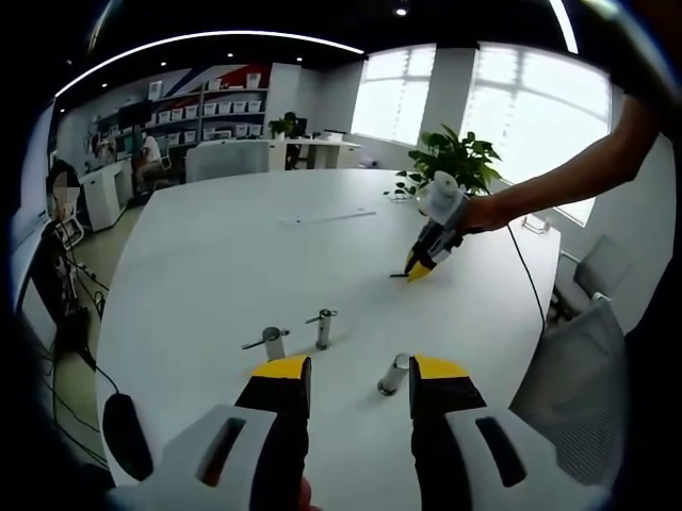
- the bare pin at pixel x=393, y=374 camera depth: 0.21 metres
- front-most of the spot at pixel x=345, y=117, the spot at pixel x=422, y=76: the spot at pixel x=422, y=76
- the spot at pixel x=257, y=91 rearward offset from the spot at pixel x=458, y=118: 1.37 metres
- the spot at pixel x=398, y=130 depth estimate: 3.05 metres
- nearer to lens (the spot at pixel x=376, y=88 / the spot at pixel x=392, y=195): the spot at pixel x=392, y=195
- the spot at pixel x=398, y=130–the spot at pixel x=376, y=88 distance: 1.07 metres
